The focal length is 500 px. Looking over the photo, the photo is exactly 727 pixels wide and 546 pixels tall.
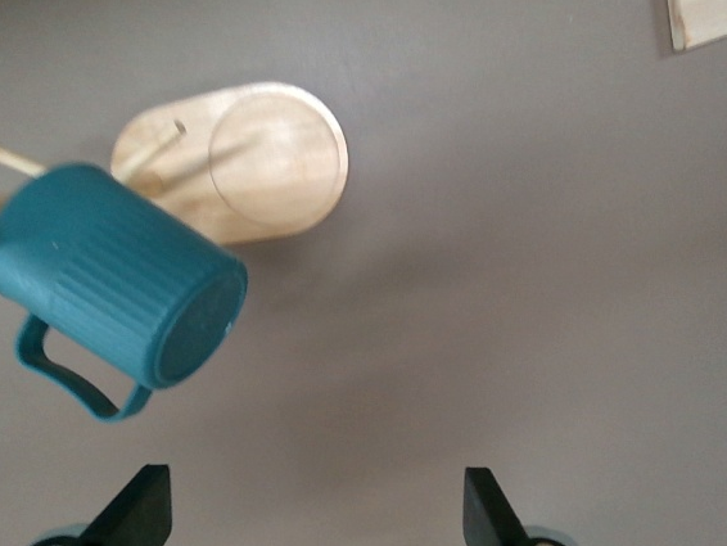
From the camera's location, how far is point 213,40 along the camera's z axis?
1.438 feet

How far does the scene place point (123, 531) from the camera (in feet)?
0.377

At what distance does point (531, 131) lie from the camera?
0.476 m

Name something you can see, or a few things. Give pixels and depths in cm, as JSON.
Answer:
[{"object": "cup", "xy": [117, 276], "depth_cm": 22.2}]

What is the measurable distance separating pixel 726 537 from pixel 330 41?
0.739 meters

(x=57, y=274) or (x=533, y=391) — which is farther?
(x=533, y=391)

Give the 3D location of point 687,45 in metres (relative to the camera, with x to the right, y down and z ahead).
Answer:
(0.287, -0.201, 0.452)

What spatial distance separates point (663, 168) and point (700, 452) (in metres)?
0.341

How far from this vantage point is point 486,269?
50.8 cm

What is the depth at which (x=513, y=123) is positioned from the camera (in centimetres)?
47.3

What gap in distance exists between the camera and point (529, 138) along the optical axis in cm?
47.7

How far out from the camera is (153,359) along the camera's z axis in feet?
0.737

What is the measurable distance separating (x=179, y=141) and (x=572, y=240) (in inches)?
15.43

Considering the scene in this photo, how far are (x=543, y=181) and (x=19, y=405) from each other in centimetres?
58.9

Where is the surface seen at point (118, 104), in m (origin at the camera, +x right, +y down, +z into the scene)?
(-0.221, -0.152, 0.446)

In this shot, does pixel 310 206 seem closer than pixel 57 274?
No

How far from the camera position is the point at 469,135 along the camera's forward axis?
18.63 inches

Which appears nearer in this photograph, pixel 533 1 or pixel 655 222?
pixel 533 1
